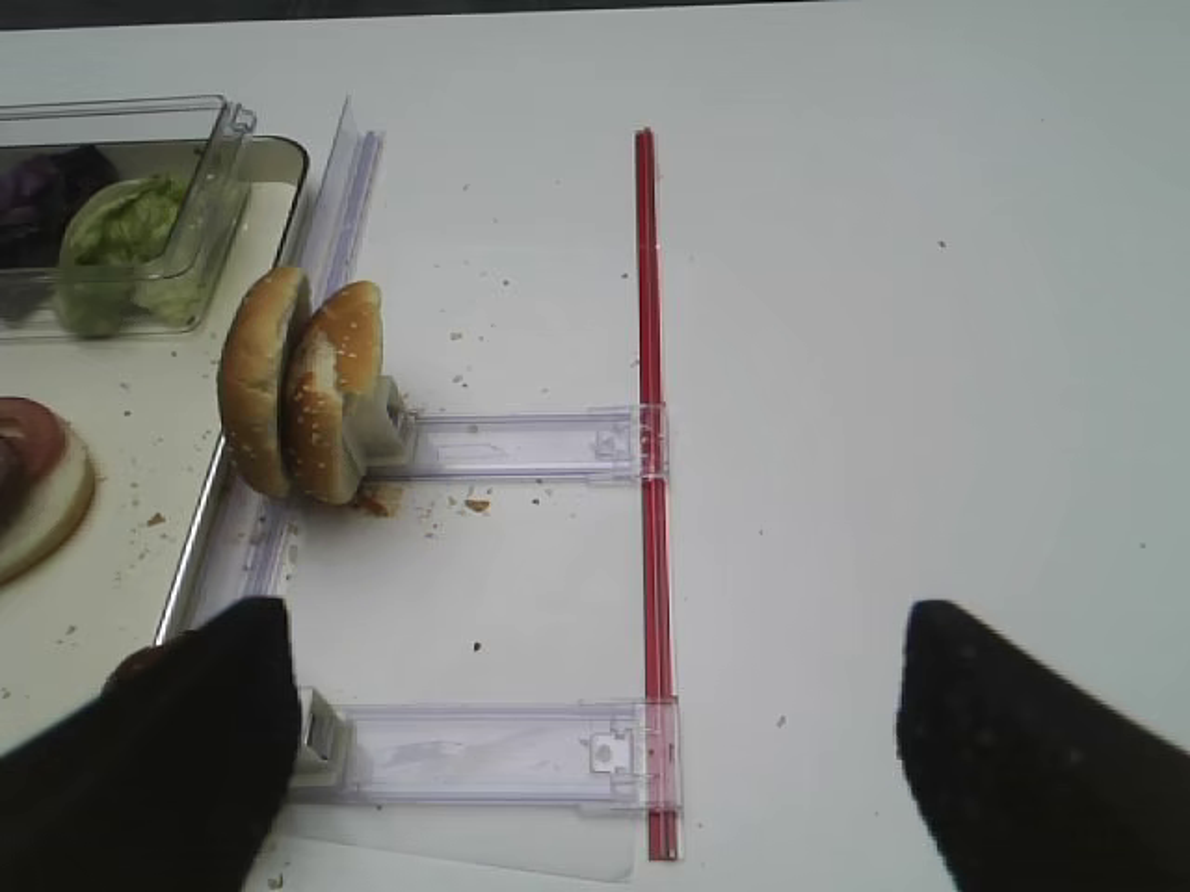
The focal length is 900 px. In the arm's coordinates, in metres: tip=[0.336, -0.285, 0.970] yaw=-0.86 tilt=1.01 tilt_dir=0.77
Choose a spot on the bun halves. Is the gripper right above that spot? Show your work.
Bun halves: at (300, 385)
Where the gripper would land: below the picture
Error right in the picture ≈ -0.122 m
Error up in the picture ≈ 0.165 m
Picture right, in the arm's axes = (cos(yaw), sin(yaw)) = (cos(-0.86), sin(-0.86)) = (0.652, -0.758)
Picture up, in the arm's axes = (-sin(yaw), cos(yaw)) = (0.758, 0.652)
Move = error right × picture right + error up × picture up = -0.122 × (0.652, -0.758) + 0.165 × (0.758, 0.652) = (0.046, 0.200) m
Goal = tip + move = (0.336, -0.285) + (0.046, 0.200) = (0.382, -0.085) m
Length of the move = √(0.046² + 0.200²) = 0.205 m
Lined up (within 0.02 m)? 0.205 ≥ 0.02, so no
